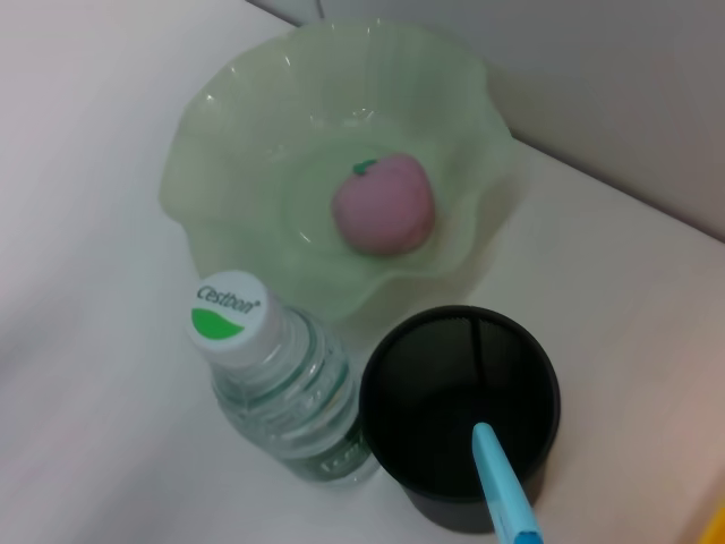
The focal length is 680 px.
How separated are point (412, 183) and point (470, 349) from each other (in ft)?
0.399

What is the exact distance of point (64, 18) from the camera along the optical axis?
0.607m

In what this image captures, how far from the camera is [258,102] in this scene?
1.546 ft

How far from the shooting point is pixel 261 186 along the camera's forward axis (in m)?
0.472

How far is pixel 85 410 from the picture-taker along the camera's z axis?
42.6 cm

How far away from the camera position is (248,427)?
28.3 centimetres

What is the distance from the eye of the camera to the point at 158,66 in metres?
0.558

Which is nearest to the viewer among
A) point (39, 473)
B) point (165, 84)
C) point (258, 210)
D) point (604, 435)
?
point (604, 435)

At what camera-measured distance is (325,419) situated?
0.287 metres

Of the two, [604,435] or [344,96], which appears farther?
[344,96]

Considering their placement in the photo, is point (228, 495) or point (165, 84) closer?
point (228, 495)

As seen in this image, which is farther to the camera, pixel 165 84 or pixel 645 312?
pixel 165 84

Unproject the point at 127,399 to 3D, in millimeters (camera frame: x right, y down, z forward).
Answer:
(-149, 77, 425)

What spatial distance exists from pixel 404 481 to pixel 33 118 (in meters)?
0.449

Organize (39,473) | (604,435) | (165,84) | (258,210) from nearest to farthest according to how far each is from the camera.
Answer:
(604,435)
(39,473)
(258,210)
(165,84)

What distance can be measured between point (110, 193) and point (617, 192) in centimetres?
35.2

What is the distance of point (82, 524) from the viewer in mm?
393

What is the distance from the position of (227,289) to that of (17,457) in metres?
0.263

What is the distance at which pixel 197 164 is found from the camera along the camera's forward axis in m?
0.438

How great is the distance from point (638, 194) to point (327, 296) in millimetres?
204

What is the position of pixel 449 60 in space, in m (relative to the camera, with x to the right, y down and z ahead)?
(0.050, -0.135, 0.437)

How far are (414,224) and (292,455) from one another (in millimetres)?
167

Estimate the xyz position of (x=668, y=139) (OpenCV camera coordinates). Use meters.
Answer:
(0.162, -0.073, 0.377)
